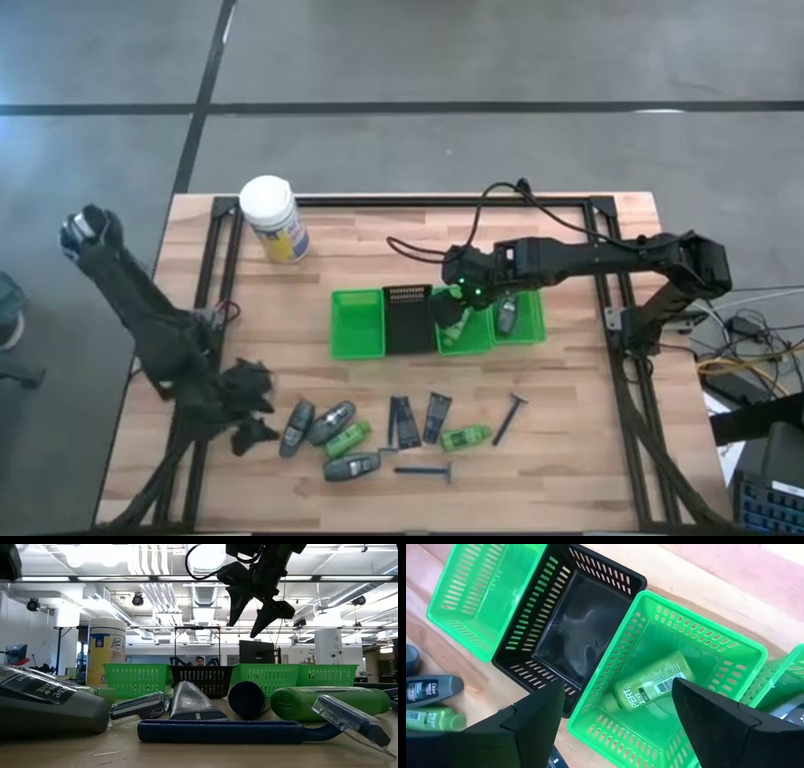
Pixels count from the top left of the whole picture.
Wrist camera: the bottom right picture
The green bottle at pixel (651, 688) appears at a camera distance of 0.203 m.
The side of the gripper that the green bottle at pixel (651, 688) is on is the right.
